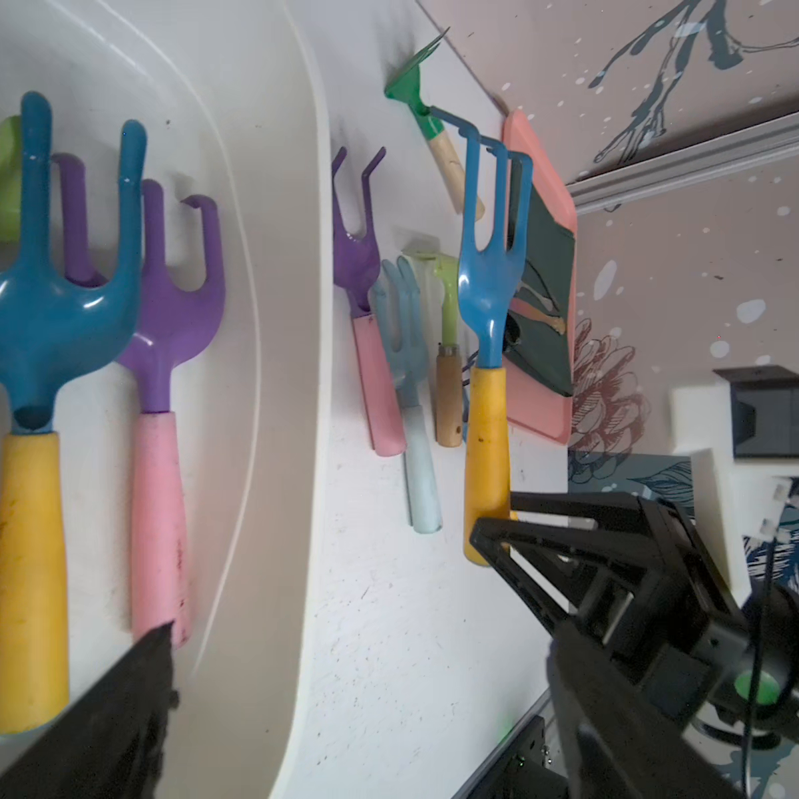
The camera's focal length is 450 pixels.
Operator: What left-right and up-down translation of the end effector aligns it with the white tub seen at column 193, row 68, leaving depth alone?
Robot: left 8.3 centimetres, then up 12.1 centimetres
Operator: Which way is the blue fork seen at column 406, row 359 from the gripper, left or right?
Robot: right
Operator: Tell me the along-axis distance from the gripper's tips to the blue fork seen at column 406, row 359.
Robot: approx. 28.2 centimetres
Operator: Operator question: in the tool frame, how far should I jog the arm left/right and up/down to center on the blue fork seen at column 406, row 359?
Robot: right 3.8 centimetres, then down 5.9 centimetres
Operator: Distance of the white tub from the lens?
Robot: approx. 22.2 centimetres
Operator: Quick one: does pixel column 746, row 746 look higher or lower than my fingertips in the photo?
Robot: lower
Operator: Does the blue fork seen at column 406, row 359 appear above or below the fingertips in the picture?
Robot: above
